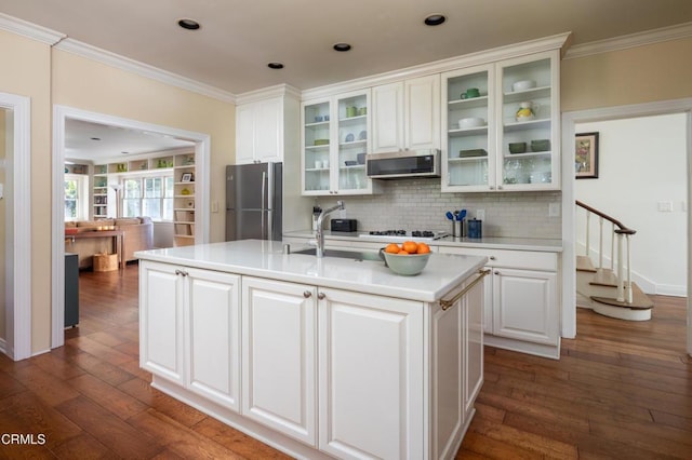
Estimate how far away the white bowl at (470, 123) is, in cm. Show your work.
Edge pixels: (458, 124), (485, 121)
Physical size ≈ 25.7 cm
Size in pixels = √((485 − 458)² + (124 − 121)²) = 27 px
Focal length ≈ 370 px
Depth = focal length × physical size / size in pixels = 370 × 25.7 / 27 = 352.2 cm
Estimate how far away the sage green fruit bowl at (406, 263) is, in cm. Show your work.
Edge pixels: (383, 256), (429, 258)
Physical size ≈ 18.8 cm
Size in pixels = √((429 − 383)² + (258 − 256)²) = 46 px
Depth = focal length × physical size / size in pixels = 370 × 18.8 / 46 = 151.2 cm
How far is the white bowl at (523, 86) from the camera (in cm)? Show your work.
Edge pixels: (512, 87), (535, 82)
Physical size ≈ 20.6 cm
Size in pixels = √((535 − 512)² + (87 − 82)²) = 24 px
Depth = focal length × physical size / size in pixels = 370 × 20.6 / 24 = 317.6 cm
